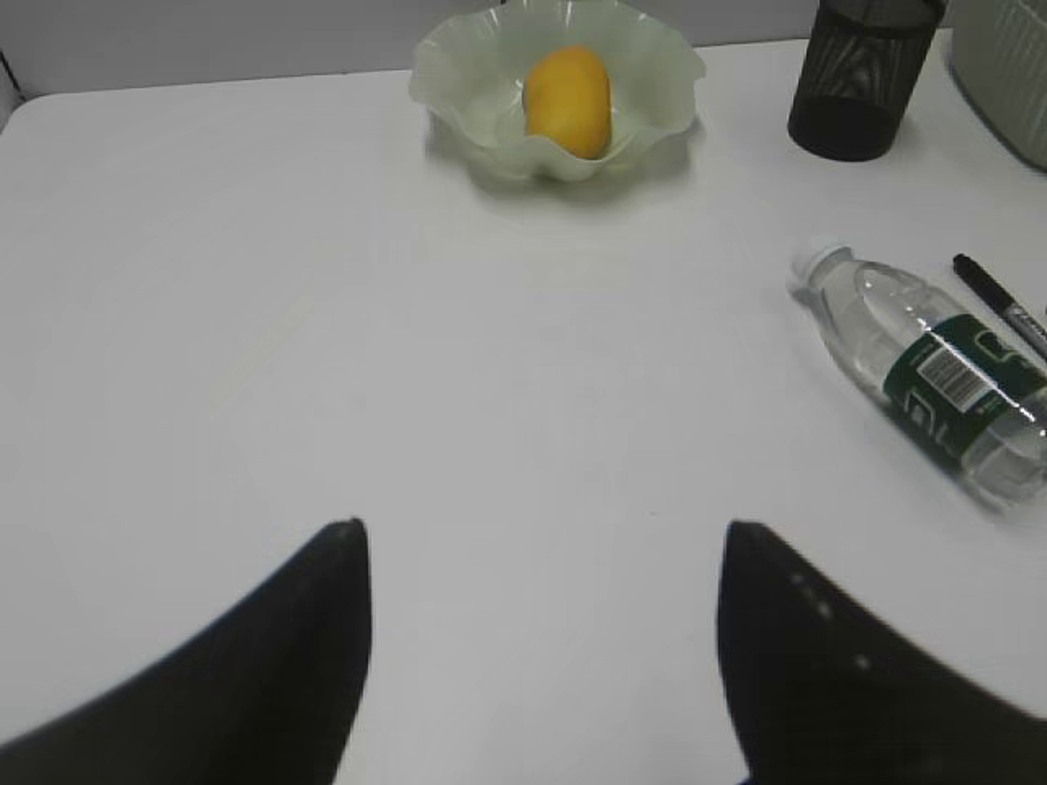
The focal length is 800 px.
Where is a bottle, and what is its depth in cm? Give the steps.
Location: (903, 339)
Opposite edges: (889, 405), (968, 314)
Size in pixels = √((968 - 889)² + (405 - 314)²) = 121 px
Physical size ≈ 5.9 cm
Depth = focal length × physical size / size in pixels = 800 × 5.9 / 121 = 39.0 cm
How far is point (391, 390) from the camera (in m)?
0.445
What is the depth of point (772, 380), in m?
0.452
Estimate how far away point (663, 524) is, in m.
0.390
